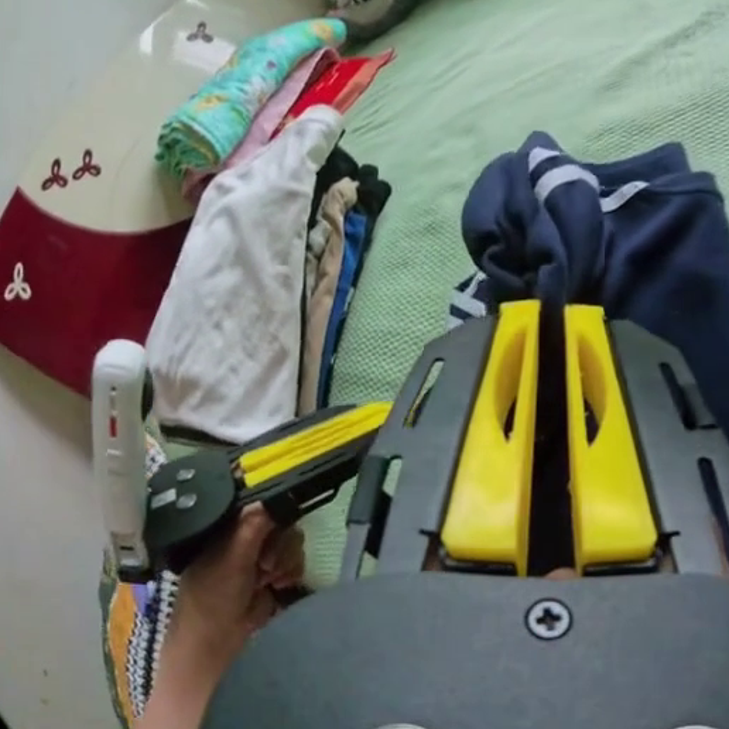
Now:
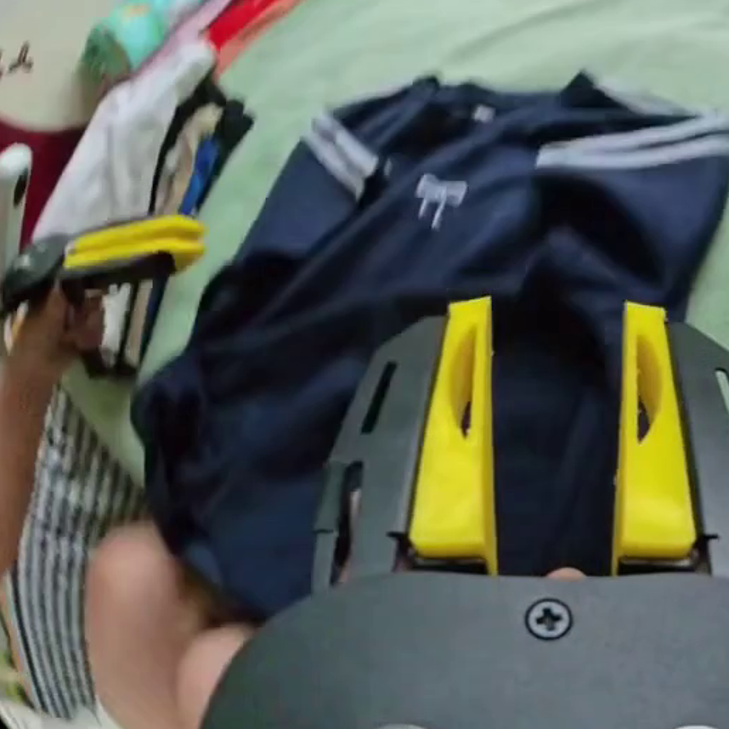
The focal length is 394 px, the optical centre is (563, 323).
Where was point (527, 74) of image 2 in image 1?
[695, 96]
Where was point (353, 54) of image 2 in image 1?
[480, 108]
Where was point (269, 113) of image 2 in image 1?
[406, 179]
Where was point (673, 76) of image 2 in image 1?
out of view
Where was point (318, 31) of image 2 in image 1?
[418, 96]
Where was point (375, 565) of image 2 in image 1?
on the gripper
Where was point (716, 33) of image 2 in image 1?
out of view
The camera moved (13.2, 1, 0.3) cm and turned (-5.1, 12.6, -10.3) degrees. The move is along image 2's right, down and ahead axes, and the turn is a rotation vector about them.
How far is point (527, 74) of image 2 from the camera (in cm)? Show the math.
In image 1: (695, 96)
Lens distortion: too large to triangulate
Estimated depth ~ 34.8 cm
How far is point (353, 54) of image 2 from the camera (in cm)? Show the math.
In image 1: (480, 108)
Lens distortion: too large to triangulate
Estimated depth ~ 42.8 cm
